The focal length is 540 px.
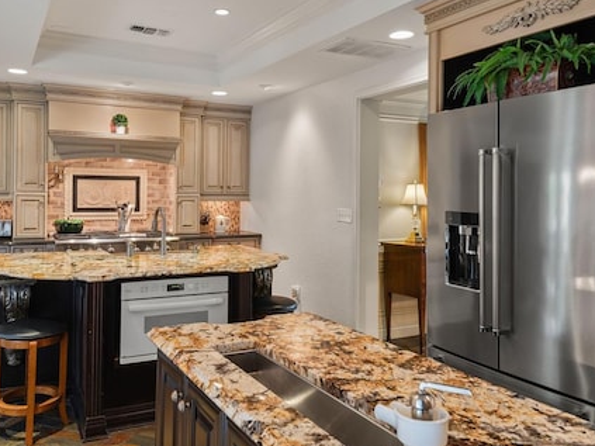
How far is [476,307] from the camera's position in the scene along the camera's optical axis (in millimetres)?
2716

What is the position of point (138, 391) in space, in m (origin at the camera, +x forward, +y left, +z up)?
(3.28, 0.98, -1.04)

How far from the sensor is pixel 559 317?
234 cm

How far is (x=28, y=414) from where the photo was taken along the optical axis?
298cm

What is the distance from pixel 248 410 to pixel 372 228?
370 centimetres

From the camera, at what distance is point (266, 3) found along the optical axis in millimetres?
3923

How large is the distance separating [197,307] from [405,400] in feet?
7.35

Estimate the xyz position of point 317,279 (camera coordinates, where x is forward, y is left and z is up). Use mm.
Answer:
(5365, -186, -552)

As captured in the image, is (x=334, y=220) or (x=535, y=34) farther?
(x=334, y=220)

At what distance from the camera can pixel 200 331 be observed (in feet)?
6.60

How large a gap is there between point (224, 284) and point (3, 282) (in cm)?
138

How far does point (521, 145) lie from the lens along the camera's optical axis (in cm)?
249

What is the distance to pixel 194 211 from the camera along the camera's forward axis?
6.38m

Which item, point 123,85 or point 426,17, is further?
point 123,85

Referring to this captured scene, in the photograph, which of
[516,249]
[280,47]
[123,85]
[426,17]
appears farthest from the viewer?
[123,85]

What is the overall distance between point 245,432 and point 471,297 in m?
1.77

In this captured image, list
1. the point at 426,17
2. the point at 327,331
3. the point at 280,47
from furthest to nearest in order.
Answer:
1. the point at 280,47
2. the point at 426,17
3. the point at 327,331

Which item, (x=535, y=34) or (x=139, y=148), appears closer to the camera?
(x=535, y=34)

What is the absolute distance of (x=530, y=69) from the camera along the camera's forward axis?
2531 millimetres

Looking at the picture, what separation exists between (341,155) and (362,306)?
1.37m

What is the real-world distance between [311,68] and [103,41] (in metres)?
1.94

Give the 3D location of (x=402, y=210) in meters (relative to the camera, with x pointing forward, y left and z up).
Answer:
(5.90, -1.11, 0.13)

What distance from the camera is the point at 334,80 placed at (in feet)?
16.7
